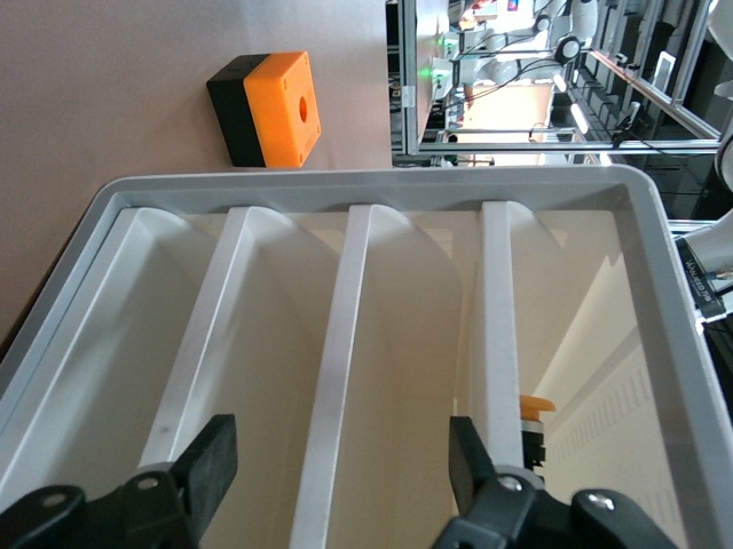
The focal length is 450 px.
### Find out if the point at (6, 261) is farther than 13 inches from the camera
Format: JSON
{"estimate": false}

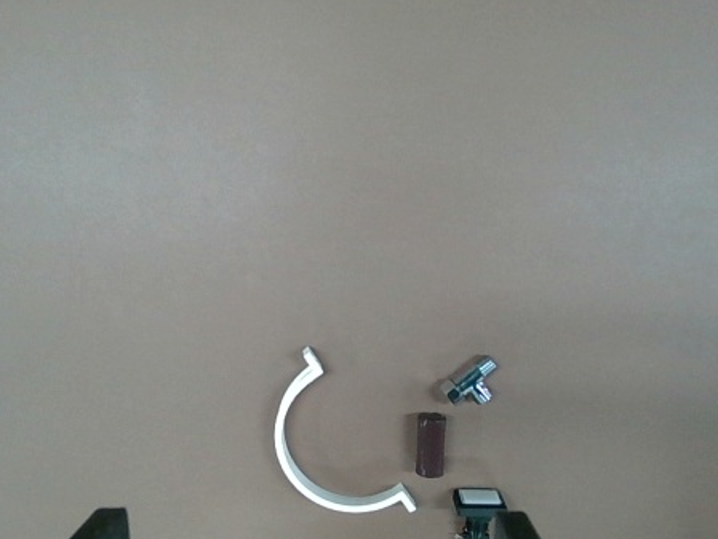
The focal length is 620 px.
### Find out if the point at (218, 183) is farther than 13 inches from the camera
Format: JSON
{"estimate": true}

